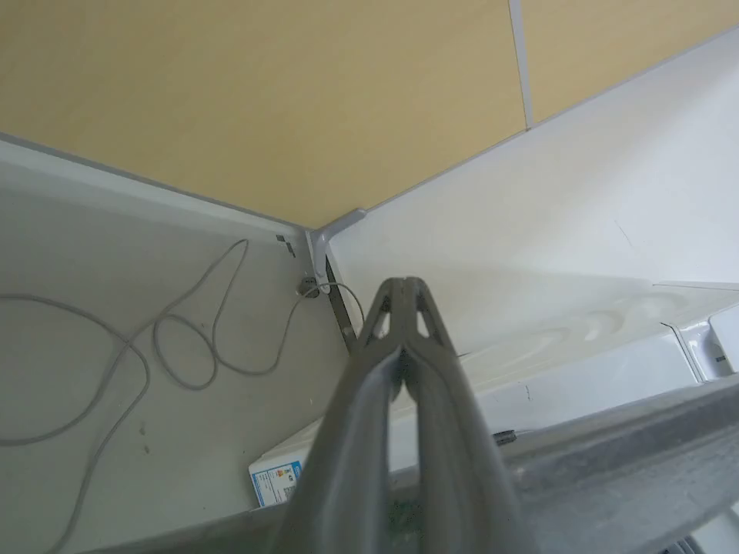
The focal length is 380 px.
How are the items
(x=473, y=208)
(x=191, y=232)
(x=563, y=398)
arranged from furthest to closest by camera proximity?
(x=473, y=208) > (x=191, y=232) > (x=563, y=398)

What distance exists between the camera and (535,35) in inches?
23.88

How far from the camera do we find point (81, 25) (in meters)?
0.45

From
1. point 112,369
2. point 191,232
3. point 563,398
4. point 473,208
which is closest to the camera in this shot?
point 563,398

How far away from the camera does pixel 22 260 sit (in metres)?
0.58

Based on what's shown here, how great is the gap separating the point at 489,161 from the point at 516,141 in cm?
9.2

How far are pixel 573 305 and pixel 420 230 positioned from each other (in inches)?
19.09

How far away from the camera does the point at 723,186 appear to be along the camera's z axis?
0.78 meters

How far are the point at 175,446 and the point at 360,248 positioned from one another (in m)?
0.76

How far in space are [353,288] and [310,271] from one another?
149 mm

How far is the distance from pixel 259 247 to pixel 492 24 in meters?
0.77

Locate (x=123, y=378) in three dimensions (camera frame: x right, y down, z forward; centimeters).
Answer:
(-38.8, 16.2, 63.4)

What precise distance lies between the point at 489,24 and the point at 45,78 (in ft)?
2.07

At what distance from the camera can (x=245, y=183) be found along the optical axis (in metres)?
0.87

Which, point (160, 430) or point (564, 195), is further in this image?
point (564, 195)

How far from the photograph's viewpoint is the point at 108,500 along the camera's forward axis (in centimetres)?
54.6

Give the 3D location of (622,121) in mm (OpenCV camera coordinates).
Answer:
(650, -404, 887)

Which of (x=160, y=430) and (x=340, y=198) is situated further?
(x=340, y=198)

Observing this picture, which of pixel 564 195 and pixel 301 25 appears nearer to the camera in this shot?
pixel 301 25

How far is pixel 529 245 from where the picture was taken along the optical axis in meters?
1.00

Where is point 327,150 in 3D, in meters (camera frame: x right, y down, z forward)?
(-0.090, -0.272, 0.812)

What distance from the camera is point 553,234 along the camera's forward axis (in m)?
0.97

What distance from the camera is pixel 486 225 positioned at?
105.5 centimetres
